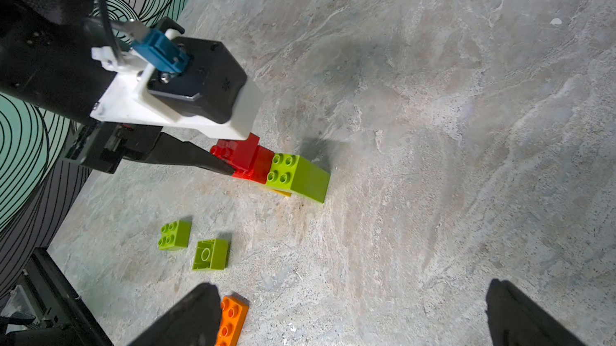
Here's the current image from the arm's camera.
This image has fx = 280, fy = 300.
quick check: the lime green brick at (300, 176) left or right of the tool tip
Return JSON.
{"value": "left"}

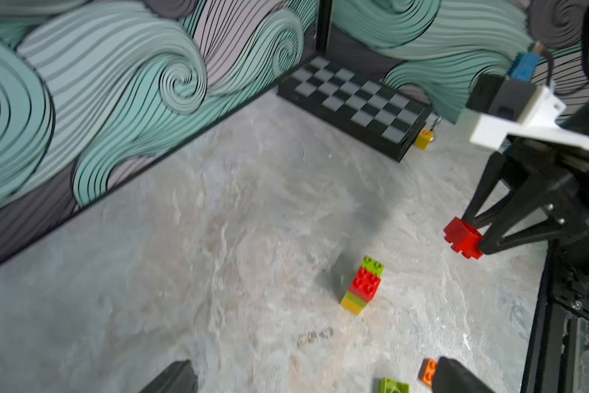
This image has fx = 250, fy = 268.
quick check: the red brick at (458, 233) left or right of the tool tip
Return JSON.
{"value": "right"}

